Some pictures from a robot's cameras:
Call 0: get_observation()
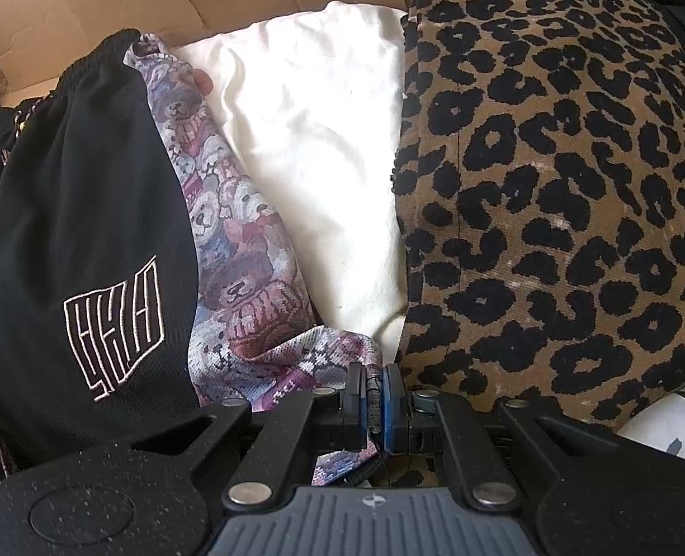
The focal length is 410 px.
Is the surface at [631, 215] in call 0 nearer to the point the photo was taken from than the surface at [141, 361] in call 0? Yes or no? yes
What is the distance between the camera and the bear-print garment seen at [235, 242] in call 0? 22.8cm, roughly.
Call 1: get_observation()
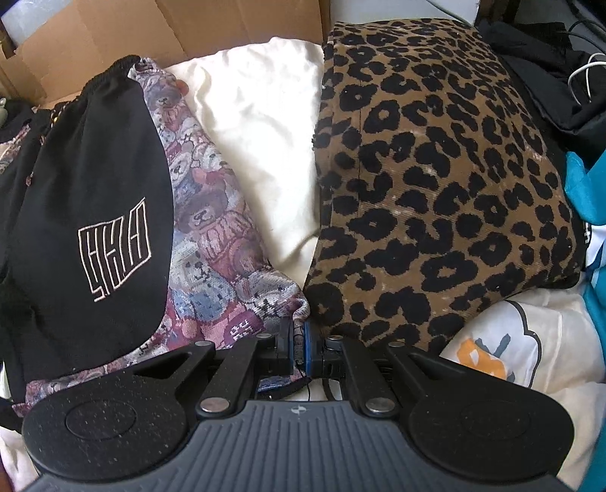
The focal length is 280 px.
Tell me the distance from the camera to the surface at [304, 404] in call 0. About 8.8cm from the camera.
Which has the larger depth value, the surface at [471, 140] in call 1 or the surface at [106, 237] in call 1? Probably the surface at [106, 237] in call 1.
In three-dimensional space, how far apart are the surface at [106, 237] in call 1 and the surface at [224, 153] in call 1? They're about 14.1cm apart.
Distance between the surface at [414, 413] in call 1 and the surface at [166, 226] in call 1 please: Somewhere around 22.0cm.
